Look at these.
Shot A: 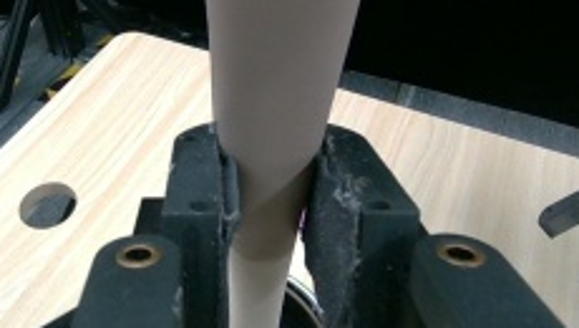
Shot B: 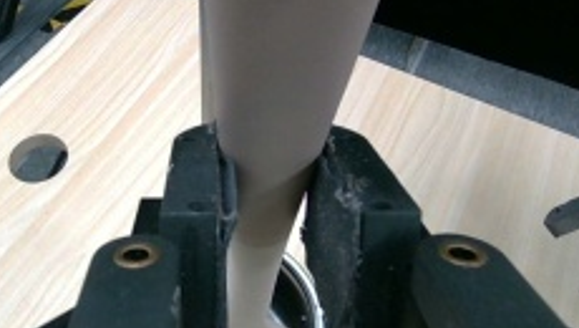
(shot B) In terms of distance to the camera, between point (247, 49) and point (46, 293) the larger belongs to point (46, 293).
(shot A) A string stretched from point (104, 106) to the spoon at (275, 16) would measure 51cm.
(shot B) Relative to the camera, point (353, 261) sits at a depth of 8cm.
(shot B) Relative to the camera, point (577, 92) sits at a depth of 143cm.
